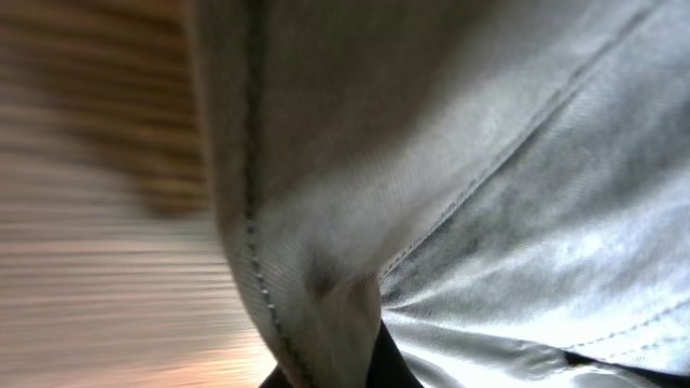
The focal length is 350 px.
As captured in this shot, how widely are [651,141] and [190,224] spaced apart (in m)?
0.118

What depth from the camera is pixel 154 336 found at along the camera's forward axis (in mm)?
96

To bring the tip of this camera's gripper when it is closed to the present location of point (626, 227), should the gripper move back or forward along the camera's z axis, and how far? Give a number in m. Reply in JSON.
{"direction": "forward", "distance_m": 0.022}

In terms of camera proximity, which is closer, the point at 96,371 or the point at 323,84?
the point at 323,84

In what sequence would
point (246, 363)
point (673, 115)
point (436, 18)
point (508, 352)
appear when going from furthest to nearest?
point (508, 352), point (246, 363), point (673, 115), point (436, 18)

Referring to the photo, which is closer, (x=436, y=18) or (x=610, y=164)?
(x=436, y=18)

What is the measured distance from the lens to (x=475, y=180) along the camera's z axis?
0.089m

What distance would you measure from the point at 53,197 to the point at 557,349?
0.209m

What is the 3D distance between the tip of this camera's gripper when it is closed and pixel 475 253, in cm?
4.5

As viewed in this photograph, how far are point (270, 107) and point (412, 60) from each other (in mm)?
28

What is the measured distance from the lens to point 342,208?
8.1 cm

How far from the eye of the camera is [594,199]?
0.341ft

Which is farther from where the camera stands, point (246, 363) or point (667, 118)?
point (246, 363)

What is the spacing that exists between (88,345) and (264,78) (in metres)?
0.089

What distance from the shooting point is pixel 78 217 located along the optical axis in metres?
0.064

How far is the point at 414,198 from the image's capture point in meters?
0.086

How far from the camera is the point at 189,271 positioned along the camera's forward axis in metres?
0.080

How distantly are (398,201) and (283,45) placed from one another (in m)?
0.044

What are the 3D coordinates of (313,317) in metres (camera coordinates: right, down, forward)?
(-0.007, 0.027, 0.078)

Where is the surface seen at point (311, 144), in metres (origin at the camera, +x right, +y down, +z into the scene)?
(-0.007, -0.010, 0.070)

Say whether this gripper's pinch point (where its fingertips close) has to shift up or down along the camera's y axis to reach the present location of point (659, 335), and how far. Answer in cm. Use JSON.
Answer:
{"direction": "down", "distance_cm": 3.8}

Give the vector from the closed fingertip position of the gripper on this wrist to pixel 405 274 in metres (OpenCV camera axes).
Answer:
(0.019, -0.010, 0.008)

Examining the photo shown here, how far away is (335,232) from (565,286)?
102 mm

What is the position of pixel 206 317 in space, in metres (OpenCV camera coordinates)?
(-0.038, 0.033, 0.094)

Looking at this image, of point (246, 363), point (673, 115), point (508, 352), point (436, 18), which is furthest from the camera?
point (508, 352)

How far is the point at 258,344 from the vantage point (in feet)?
0.365

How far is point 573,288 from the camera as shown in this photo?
0.443 feet
